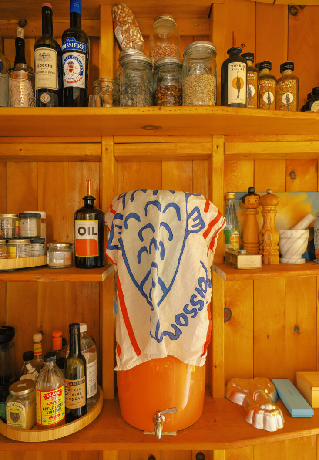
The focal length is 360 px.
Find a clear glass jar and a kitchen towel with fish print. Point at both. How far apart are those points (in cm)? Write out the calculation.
Clear glass jar: at (199, 74), depth ≈ 98.4 cm
Kitchen towel with fish print: at (162, 274), depth ≈ 94.0 cm
Gap across the image ≈ 54.5 cm
Depth gap = 98.4 - 94.0 = 4.4 cm
Distance = √(gap across the image² + depth gap²) = √(54.5² + 4.4²) = 54.7 cm
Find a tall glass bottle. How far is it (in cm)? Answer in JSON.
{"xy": [48, 65], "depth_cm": 97.5}
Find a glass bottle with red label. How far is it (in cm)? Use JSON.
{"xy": [88, 234], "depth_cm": 103.7}
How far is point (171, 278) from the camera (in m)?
0.94
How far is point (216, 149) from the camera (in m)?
1.12
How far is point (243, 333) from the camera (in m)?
1.24
